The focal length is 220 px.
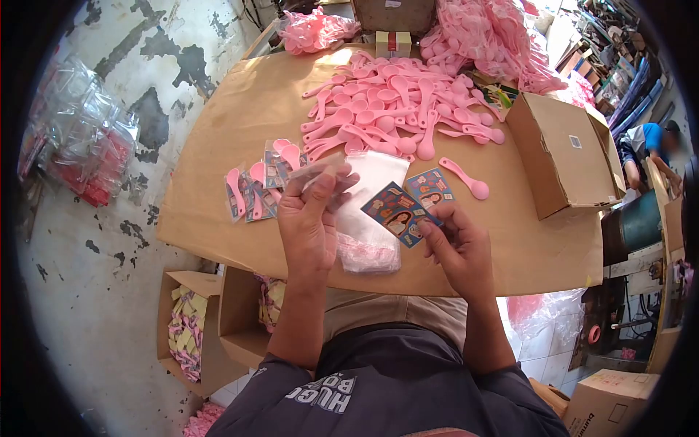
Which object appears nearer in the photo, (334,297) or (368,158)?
(368,158)

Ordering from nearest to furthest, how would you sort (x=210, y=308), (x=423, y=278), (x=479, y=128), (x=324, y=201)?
(x=324, y=201), (x=423, y=278), (x=479, y=128), (x=210, y=308)

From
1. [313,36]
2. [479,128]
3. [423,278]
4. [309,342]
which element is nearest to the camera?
[309,342]

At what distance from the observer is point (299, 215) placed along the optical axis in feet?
0.84

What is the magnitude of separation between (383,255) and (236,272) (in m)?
0.65

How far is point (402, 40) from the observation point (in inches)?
17.78

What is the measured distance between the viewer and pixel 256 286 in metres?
0.77

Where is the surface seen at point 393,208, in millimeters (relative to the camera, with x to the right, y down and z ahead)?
(44, -5, 271)

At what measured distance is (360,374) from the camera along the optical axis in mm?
294

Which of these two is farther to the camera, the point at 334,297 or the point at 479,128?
the point at 334,297

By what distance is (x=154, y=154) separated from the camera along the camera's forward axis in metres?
0.72

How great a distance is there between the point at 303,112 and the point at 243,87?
0.941 ft

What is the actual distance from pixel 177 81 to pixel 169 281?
109.5 centimetres

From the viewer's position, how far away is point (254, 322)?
0.76m

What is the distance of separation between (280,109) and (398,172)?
341mm

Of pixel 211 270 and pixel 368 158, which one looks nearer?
pixel 368 158

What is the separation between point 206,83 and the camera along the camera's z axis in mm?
944

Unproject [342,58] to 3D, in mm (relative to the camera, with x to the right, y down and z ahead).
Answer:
(-45, -441, 529)

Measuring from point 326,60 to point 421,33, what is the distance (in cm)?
28.5

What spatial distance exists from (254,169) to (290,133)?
0.363ft

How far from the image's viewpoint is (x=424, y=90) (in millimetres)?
389

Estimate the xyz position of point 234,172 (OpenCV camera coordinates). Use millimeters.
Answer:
(-265, -87, 423)

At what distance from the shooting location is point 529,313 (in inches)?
17.62
